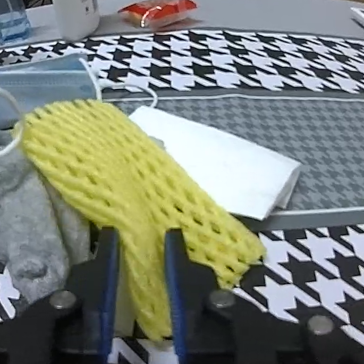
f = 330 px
more distant: the blue face mask at [29, 90] or the red snack packet at [157, 12] = red snack packet
the grey sock at [13, 196] distance from lens (centimeters) = 12.8
the folded white sheet at [220, 159] z-depth (centimeters) = 16.5
point [286, 102] depth (centimeters) = 22.0
distance to point [156, 66] minus distance to point [184, 251] (centimeters) = 15.0
point [196, 246] depth estimate (centimeters) = 13.1
point [306, 130] camera depth (centimeters) = 20.0
the grey sock at [13, 196] / the blue face mask at [29, 90] distance (centimeters) = 8.7
